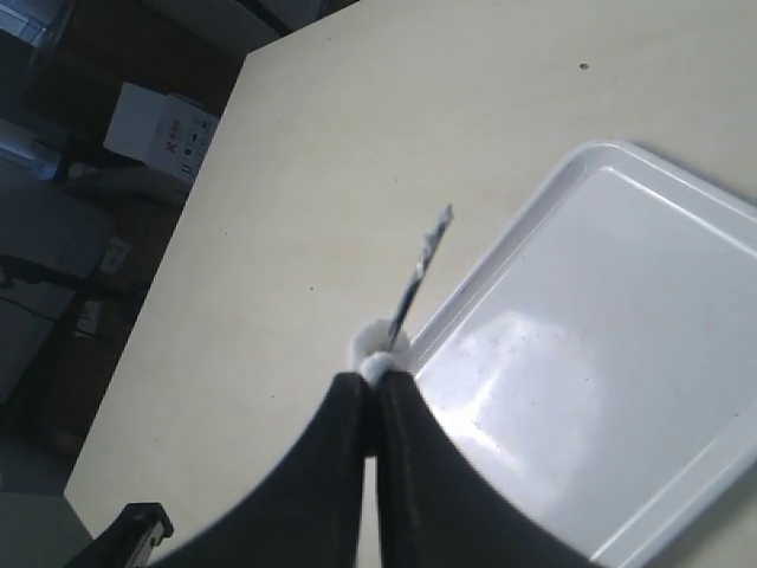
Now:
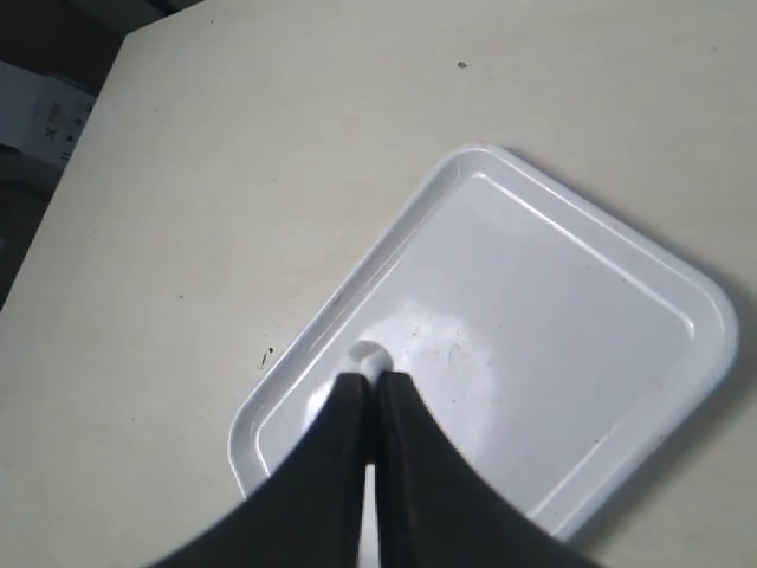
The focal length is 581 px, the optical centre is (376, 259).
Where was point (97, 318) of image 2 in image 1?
[231, 311]
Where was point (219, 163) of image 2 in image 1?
[341, 168]
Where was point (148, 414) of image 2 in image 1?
[282, 395]
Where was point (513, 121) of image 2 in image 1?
[641, 117]
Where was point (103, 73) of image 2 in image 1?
[215, 91]
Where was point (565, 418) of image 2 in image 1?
[705, 399]
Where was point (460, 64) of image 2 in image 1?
[582, 65]
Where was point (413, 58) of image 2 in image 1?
[533, 61]
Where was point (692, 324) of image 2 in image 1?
out of view
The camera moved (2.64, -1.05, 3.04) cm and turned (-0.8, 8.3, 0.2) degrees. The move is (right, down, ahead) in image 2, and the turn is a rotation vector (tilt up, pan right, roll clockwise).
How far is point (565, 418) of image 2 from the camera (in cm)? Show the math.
Same point in image 1: (705, 399)
Lens distortion: small
Without the rotation = (705, 399) rotated by (0.8, -8.3, -0.2) degrees = (601, 381)
Shift in y = 381 − 418 = -37 px
Pixels from centre = 381 − 259 = 122 px
Depth = (focal length × move down − pixels from centre × move ahead) ÷ shift = (581 × (-1.05) − 122 × 3.04) ÷ (-37) = (-610.05 − 370.88) ÷ (-37) = -980.93 ÷ (-37) = 26.5 cm
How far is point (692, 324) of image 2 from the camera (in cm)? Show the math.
Same point in image 1: out of view, so can't triangulate
Estimated depth ≈ 23.7 cm
